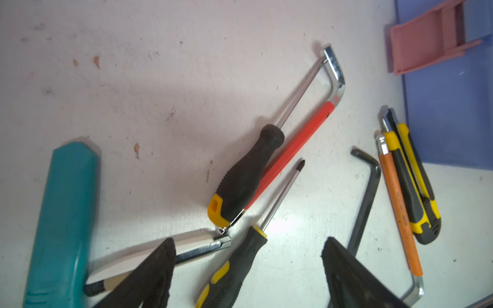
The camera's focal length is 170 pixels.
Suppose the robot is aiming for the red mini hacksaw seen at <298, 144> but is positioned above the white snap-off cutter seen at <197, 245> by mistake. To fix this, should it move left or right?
right
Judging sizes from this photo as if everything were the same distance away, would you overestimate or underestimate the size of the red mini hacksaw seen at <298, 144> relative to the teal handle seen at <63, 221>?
underestimate
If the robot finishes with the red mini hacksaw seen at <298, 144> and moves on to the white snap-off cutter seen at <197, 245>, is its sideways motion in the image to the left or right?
left
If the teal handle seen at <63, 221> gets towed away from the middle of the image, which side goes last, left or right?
right
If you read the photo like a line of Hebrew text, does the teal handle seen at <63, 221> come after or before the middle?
after
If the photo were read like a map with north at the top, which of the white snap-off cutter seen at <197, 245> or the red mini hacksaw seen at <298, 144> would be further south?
the white snap-off cutter
